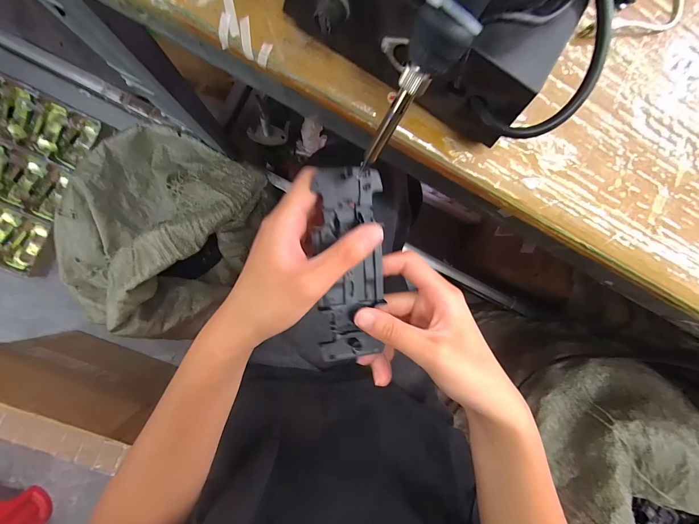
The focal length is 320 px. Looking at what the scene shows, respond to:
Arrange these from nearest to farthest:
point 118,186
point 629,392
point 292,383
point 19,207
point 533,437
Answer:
point 533,437
point 292,383
point 629,392
point 118,186
point 19,207

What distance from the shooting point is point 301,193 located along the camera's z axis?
19.9 cm

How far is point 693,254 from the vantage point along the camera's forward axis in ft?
0.730

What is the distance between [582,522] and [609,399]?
0.181 metres

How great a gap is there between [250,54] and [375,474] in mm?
364

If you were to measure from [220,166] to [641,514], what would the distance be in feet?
3.038

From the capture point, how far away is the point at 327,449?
0.322m

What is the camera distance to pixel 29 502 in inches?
34.58

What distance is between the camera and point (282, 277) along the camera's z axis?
0.615ft

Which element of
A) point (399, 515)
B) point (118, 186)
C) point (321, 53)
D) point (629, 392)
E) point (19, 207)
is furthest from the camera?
point (19, 207)

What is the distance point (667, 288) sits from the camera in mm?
227

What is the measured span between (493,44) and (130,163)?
29.12 inches

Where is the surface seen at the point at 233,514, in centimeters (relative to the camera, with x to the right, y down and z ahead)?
(-8.7, 18.8, 23.9)

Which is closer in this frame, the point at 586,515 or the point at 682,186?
the point at 682,186

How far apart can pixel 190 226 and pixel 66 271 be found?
1.087ft

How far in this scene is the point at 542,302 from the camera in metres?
0.808

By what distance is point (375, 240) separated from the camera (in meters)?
0.193

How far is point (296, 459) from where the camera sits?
30.2cm

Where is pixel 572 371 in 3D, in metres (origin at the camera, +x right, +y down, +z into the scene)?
(0.387, 0.190, 0.556)

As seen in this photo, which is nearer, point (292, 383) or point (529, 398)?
point (292, 383)

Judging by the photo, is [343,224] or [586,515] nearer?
[343,224]

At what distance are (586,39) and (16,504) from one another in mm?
1459

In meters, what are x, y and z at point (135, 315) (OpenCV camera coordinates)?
(-0.395, 0.098, 0.591)
